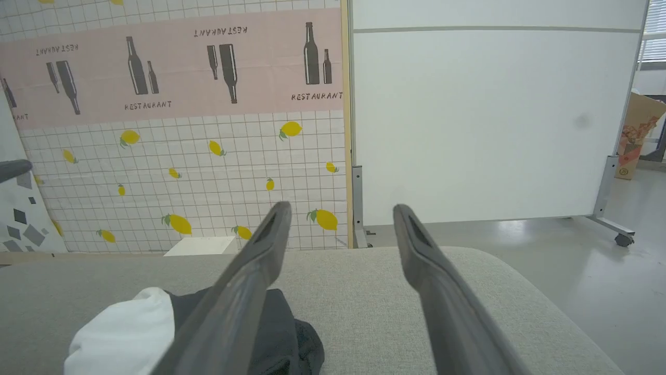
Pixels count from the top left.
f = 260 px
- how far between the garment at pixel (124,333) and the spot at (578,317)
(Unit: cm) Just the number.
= 108.5
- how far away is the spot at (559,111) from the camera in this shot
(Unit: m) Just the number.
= 1.004
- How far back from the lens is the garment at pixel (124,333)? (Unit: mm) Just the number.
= 221
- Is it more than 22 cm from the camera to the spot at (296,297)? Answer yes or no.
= Yes.
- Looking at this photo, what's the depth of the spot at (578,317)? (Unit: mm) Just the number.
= 726
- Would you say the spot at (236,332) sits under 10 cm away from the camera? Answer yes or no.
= Yes.
